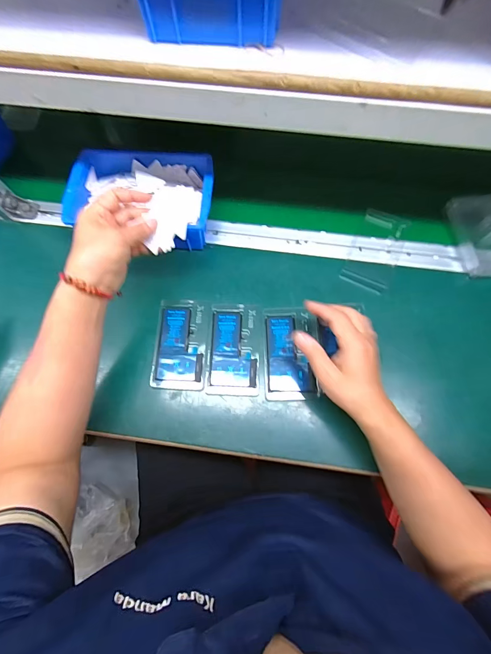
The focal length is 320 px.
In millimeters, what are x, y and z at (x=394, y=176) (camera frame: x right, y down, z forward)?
(362, -366, 777)

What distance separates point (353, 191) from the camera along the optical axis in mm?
865

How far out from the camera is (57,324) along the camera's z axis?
1.080ft

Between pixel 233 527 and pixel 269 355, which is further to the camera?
pixel 269 355

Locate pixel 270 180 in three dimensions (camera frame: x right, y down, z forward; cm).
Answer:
(7.4, -43.3, 94.2)

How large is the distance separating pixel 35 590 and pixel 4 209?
0.51 m

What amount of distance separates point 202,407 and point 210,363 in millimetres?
59

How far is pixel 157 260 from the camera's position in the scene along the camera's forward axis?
52.4 cm

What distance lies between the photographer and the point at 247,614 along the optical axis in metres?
0.20

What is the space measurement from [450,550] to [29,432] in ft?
1.41

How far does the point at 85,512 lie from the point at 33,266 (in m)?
0.74

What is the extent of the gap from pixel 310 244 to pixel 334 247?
0.04 m

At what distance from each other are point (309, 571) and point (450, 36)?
512mm

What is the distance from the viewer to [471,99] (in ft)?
0.94

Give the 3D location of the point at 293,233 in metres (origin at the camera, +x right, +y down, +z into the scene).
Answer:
(0.076, -0.148, 0.508)

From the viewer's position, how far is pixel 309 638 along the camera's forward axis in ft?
0.64

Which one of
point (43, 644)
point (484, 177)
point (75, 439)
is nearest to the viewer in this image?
point (43, 644)

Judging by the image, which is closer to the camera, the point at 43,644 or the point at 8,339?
the point at 43,644

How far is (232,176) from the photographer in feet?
3.14

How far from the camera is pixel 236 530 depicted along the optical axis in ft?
1.05

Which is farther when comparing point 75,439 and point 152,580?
point 75,439

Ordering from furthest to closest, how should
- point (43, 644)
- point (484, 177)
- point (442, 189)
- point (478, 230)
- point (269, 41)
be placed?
point (442, 189)
point (484, 177)
point (478, 230)
point (269, 41)
point (43, 644)

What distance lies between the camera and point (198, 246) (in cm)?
48.3
